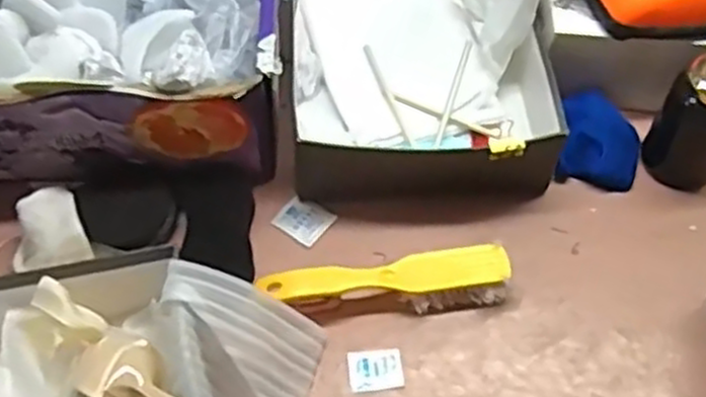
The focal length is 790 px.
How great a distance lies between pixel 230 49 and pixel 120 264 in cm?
21.5

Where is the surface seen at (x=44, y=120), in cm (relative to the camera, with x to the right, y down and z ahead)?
(-26.8, -6.9, 70.9)

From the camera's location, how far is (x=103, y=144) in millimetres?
751

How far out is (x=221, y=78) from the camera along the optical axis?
0.71 m

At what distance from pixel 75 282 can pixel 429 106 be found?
0.39m

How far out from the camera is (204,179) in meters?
0.79

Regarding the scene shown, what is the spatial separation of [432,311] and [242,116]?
24.7 centimetres

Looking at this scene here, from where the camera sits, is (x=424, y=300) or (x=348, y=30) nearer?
(x=424, y=300)

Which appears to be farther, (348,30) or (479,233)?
(348,30)

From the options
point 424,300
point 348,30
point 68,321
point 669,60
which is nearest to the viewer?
point 68,321

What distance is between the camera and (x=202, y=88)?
27.29 inches

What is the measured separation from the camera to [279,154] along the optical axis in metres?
0.80

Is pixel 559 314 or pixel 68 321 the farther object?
pixel 559 314

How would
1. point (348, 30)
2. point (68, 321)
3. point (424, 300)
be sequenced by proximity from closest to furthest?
point (68, 321) < point (424, 300) < point (348, 30)

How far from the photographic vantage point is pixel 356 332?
2.341 feet

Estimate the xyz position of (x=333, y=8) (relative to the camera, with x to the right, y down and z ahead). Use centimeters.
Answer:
(-2.2, -21.7, 89.4)

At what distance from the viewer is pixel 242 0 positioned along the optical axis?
75.0 cm

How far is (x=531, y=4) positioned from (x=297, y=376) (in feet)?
1.44

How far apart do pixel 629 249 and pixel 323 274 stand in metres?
0.30

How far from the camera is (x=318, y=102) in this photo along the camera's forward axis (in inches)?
33.18

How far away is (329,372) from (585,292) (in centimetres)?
25.0

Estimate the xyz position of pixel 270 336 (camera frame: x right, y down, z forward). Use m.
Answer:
(-0.066, 0.112, 0.667)

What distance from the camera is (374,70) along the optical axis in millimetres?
859
